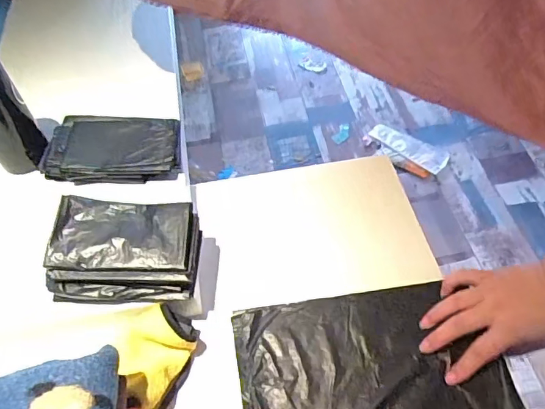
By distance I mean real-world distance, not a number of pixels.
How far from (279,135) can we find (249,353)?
1157mm

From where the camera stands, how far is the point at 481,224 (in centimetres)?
146.4

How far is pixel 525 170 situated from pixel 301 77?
2.869ft

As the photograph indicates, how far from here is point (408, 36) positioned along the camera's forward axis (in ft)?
2.218

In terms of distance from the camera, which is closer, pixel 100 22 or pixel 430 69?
pixel 430 69

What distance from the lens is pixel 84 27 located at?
0.911 meters

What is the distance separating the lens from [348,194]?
2.365 ft

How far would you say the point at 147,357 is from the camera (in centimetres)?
47.7

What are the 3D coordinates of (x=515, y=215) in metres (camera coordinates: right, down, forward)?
(0.786, 0.035, 1.480)

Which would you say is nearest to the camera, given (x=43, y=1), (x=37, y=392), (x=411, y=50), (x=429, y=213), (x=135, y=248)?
(x=37, y=392)

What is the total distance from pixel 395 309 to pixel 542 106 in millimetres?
436

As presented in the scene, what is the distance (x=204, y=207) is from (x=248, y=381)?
0.882 feet

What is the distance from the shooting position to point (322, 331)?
0.525m

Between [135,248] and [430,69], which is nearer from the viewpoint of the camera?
[135,248]

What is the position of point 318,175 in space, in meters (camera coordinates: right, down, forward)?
(0.069, -0.044, 0.688)

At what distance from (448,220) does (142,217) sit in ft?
3.963

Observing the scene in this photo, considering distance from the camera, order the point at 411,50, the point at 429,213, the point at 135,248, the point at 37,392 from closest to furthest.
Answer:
the point at 37,392 → the point at 135,248 → the point at 411,50 → the point at 429,213

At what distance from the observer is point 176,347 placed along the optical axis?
0.486 m

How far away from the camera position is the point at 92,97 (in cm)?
105.1

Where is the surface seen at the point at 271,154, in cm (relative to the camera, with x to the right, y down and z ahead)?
(-0.4, -16.9, 153.7)

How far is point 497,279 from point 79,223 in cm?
45.7

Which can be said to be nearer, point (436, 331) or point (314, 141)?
point (436, 331)

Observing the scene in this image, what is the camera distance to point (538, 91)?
0.714 metres
